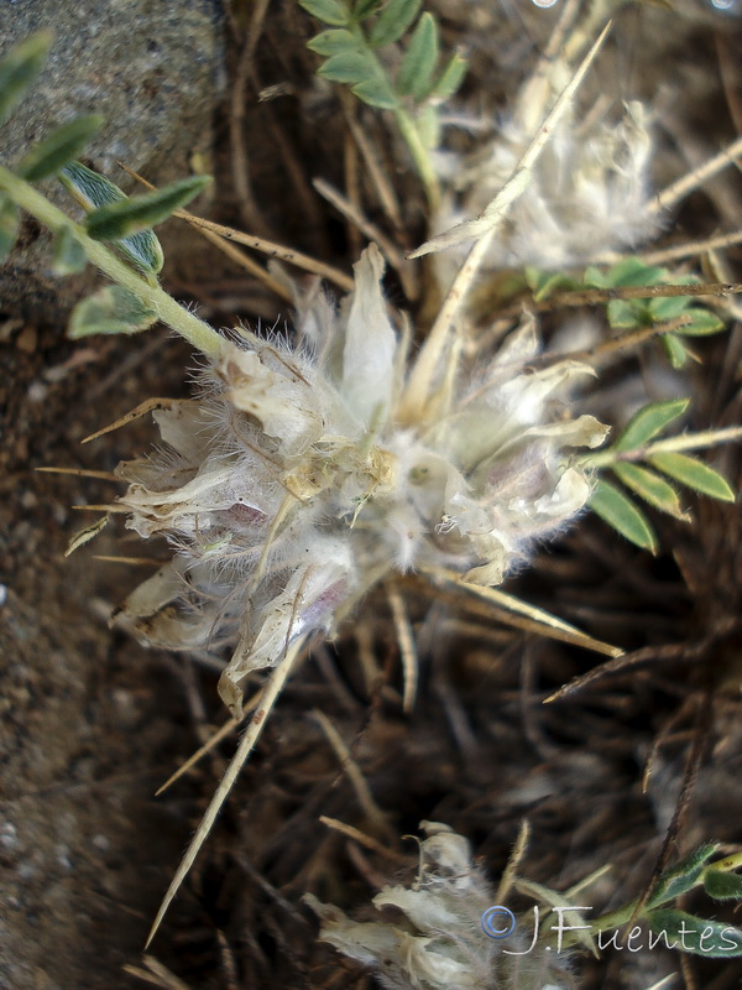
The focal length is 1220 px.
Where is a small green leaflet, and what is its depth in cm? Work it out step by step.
Position in the image: (142, 209)
Endpoints: (88, 233), (210, 181)
Apparent span = √((210 - 88)² + (233 - 181)²) = 133 px
Real span ≈ 1.0 cm
Distance from the camera = focal length × real span / apparent span = 1220 × 1.0 / 133 = 9.2 cm
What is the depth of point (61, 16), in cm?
11.3
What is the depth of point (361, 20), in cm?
12.3
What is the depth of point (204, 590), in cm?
12.3
